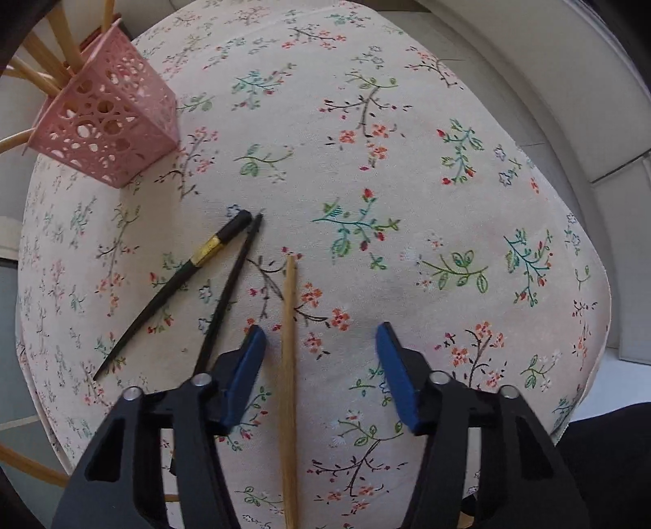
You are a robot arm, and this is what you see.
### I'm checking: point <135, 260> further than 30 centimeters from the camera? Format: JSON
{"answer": false}

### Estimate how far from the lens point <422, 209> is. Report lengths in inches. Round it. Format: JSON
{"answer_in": 5}

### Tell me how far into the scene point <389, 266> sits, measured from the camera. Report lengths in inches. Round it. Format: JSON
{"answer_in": 5}

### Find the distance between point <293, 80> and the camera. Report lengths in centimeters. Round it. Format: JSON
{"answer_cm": 14}

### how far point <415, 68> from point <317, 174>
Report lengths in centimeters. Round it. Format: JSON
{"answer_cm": 12}

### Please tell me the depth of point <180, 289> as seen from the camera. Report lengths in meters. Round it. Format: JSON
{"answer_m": 0.13}

